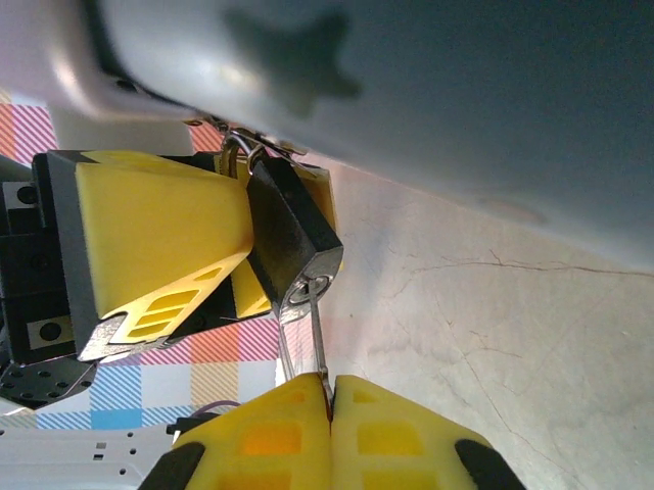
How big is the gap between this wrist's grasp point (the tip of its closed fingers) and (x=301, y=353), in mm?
414

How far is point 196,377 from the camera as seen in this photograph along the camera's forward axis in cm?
75.3

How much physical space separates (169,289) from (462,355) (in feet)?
0.362

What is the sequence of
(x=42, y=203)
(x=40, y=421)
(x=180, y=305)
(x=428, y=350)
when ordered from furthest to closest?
1. (x=40, y=421)
2. (x=428, y=350)
3. (x=42, y=203)
4. (x=180, y=305)

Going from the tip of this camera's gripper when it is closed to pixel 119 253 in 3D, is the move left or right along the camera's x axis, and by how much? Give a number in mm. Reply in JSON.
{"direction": "left", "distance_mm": 43}

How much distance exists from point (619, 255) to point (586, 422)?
42 millimetres

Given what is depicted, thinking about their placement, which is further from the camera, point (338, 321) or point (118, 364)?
point (118, 364)

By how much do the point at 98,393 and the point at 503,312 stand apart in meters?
0.796

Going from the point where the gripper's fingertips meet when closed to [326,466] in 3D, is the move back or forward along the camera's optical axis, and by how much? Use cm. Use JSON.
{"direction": "back", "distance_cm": 3.5}

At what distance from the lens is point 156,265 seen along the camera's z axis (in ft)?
0.270

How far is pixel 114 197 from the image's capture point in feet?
0.270

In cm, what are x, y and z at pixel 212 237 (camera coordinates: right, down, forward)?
(-2.2, -0.2, 8.1)

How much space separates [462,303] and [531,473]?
57mm

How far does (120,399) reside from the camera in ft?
2.412

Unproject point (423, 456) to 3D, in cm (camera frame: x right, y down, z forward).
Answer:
(1.5, 3.2, 6.0)

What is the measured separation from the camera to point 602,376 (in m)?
0.092

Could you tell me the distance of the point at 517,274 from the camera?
0.121 metres

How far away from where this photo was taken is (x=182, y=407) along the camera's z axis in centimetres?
76.1

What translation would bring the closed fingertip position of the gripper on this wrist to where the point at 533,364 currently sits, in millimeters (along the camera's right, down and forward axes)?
(59, -1, 20)

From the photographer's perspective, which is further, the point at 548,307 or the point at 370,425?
the point at 548,307

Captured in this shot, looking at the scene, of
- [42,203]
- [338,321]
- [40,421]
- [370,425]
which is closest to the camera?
[370,425]

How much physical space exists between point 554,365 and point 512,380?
0.060 ft

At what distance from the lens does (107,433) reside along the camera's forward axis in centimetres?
39.4

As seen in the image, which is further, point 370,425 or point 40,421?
point 40,421

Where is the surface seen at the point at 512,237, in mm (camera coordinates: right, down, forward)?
(59, -3, 124)

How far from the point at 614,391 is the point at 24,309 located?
164 millimetres

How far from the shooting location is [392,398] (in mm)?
78
